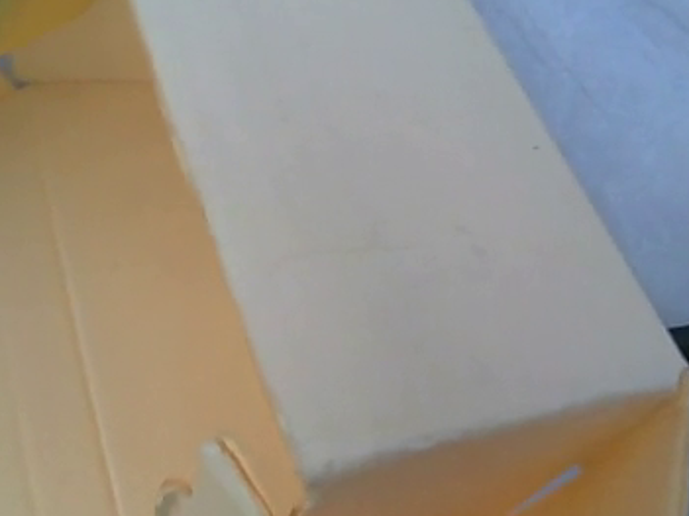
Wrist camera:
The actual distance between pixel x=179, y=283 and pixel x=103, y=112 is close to 5.2 cm.
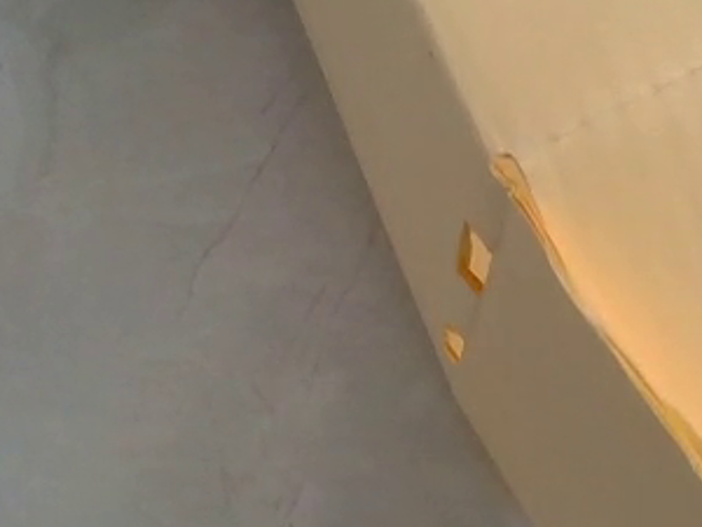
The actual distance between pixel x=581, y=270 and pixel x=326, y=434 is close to 11.2 cm.
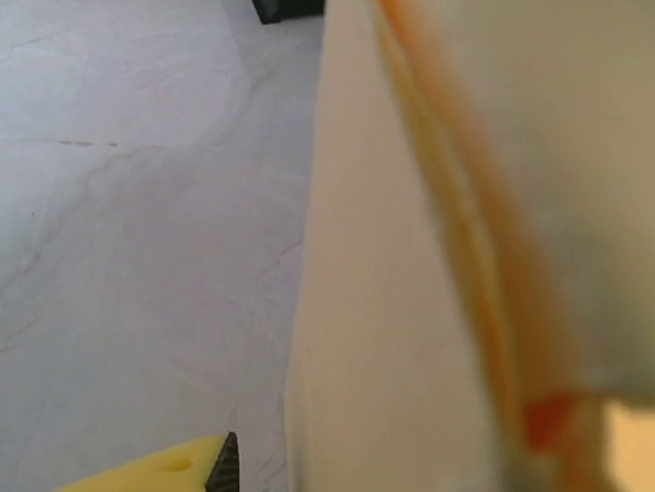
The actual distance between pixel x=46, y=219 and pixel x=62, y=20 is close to 9.7 cm.
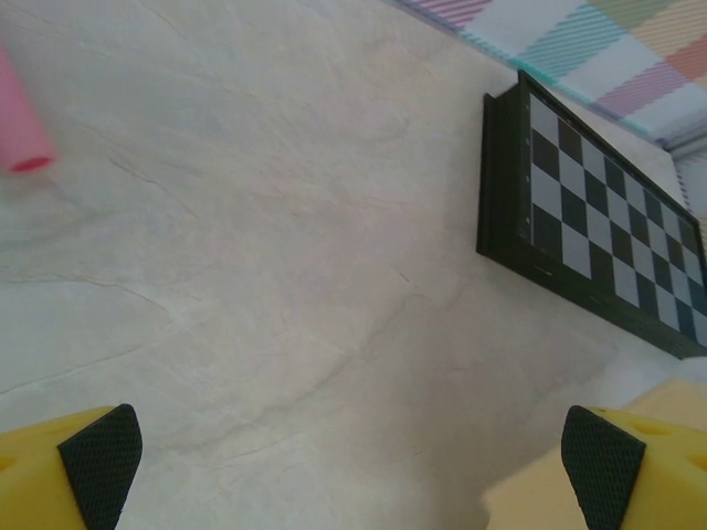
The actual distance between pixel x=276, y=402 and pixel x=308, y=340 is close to 4.0 cm.
